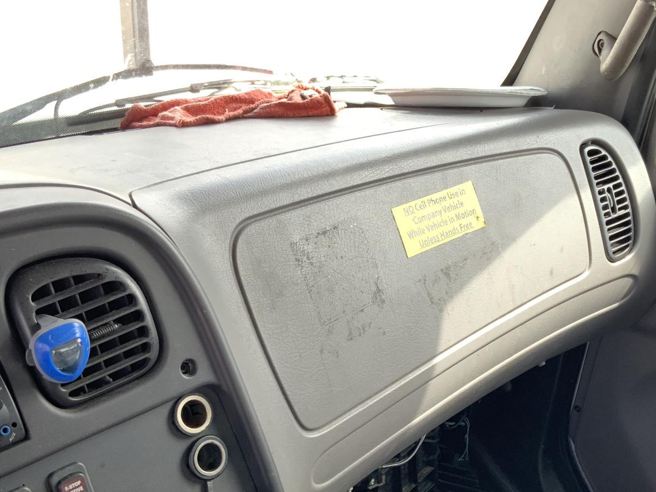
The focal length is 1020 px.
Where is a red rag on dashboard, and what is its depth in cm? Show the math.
Location: (229, 107)
Edges: (124, 116), (341, 103)
Apparent size = √((341 - 124)² + (116 - 103)²) = 217 px
Actual size ≈ 26.8 cm
Distance from the camera = focal length · actual size / apparent size = 1020 · 26.8 / 217 = 126.0 cm
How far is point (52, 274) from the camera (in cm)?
80.3
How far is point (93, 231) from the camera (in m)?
0.82
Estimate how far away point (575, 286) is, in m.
1.30
